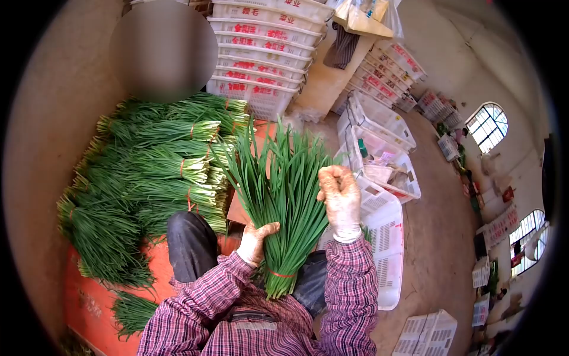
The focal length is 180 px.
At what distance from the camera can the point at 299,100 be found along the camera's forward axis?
1.428m

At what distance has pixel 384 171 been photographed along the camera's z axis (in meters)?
1.083

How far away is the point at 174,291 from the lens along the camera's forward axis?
396 mm

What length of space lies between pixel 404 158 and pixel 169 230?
1.718m

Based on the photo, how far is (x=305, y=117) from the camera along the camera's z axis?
4.977 feet

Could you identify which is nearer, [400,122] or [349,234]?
[349,234]

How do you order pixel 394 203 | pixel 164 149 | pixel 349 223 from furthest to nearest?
pixel 394 203 > pixel 164 149 > pixel 349 223

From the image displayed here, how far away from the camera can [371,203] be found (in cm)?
105.7

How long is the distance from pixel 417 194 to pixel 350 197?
1239 mm

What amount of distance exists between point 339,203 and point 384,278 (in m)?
0.903

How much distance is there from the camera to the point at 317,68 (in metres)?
1.171

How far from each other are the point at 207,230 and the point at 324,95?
4.534 feet

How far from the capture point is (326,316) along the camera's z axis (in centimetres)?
31.1

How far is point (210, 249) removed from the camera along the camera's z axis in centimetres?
51.2

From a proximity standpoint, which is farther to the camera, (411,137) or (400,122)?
(400,122)

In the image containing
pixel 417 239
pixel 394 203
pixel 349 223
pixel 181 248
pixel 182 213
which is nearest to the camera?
pixel 349 223

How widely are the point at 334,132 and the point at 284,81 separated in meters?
0.835

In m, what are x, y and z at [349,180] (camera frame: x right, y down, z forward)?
(0.119, 0.001, 0.295)

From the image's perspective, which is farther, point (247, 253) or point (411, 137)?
point (411, 137)

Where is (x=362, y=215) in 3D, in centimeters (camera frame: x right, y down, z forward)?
(59.7, 25.2, 119.6)

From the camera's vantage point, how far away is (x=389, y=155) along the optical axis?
120.4cm

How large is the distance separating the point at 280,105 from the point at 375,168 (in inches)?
31.65

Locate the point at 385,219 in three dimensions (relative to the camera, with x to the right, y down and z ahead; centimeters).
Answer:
(70.5, 26.2, 103.6)
